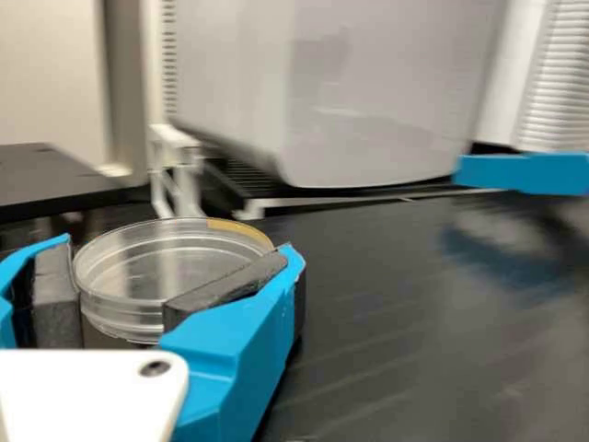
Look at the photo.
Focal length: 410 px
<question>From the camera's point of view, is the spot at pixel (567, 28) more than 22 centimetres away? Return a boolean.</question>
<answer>true</answer>
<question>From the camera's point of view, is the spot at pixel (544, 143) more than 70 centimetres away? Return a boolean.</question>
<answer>false</answer>
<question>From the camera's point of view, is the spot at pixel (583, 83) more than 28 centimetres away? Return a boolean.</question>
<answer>true</answer>
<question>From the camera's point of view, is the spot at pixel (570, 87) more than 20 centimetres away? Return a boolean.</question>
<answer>true</answer>
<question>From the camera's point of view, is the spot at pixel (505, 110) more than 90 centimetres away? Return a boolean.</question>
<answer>false</answer>
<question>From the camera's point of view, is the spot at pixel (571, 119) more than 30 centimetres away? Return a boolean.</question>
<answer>true</answer>
